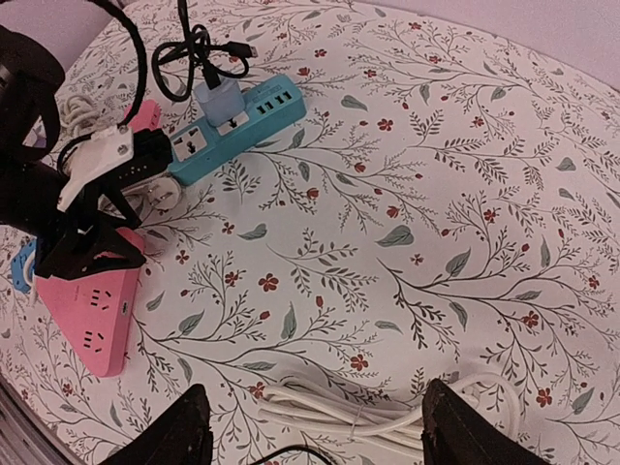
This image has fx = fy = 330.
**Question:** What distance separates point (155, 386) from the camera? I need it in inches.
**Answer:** 10.5

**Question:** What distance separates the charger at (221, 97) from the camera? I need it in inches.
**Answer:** 11.3

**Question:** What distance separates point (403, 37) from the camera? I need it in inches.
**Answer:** 14.9

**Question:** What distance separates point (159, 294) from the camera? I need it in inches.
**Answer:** 11.7

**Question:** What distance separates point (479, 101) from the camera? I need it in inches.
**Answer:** 13.0

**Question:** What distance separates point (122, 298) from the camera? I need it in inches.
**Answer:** 10.8

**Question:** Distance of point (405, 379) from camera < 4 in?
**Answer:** No

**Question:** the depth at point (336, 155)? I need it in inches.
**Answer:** 12.8

